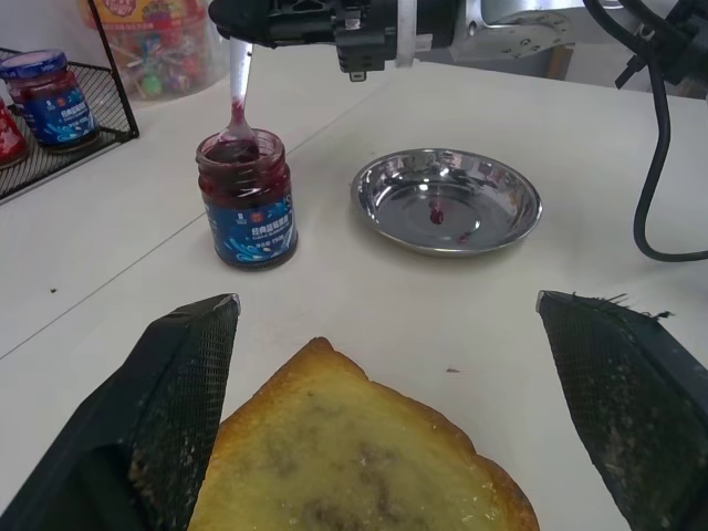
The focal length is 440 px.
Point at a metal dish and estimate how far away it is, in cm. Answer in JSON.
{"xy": [440, 201], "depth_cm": 35.7}
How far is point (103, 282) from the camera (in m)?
0.297
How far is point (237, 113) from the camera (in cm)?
26.8
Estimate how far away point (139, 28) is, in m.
0.492
